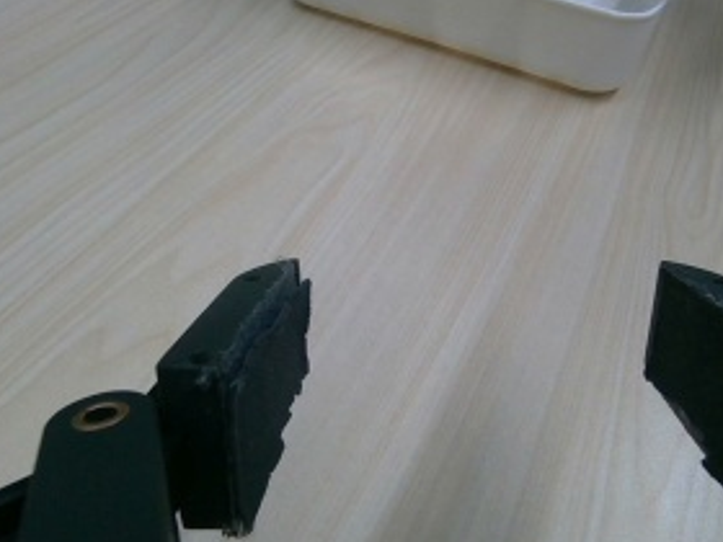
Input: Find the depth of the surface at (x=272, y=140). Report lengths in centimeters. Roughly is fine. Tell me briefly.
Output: Seen from the camera, the surface at (x=272, y=140) lies at a depth of 27 centimeters.
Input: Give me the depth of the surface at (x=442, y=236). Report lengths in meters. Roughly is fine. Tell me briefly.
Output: The range from the camera to the surface at (x=442, y=236) is 0.23 meters.
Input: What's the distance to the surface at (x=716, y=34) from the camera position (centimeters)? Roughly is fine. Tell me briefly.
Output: The depth of the surface at (x=716, y=34) is 33 centimeters.
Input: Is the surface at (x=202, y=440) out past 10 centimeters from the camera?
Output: Nope.
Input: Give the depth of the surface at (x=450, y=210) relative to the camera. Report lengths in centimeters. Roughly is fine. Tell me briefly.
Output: Relative to the camera, the surface at (x=450, y=210) sits at a depth of 24 centimeters.
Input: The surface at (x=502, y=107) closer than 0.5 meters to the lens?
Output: Yep.
